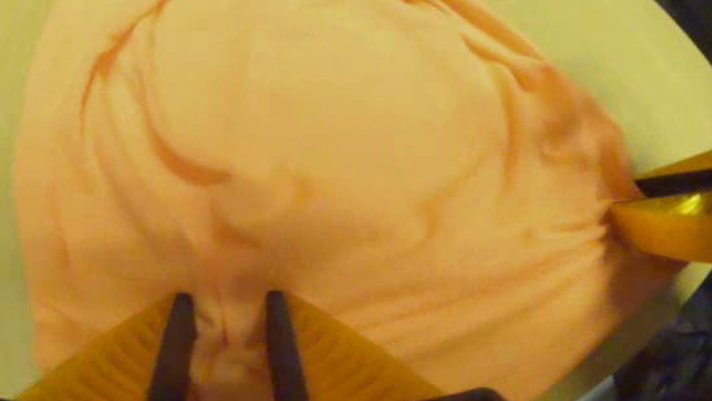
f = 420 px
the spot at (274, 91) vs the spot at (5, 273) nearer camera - The spot at (5, 273)
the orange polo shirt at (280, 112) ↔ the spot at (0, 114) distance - 15.4cm
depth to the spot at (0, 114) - 15.4cm
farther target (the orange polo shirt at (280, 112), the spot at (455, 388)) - The orange polo shirt at (280, 112)
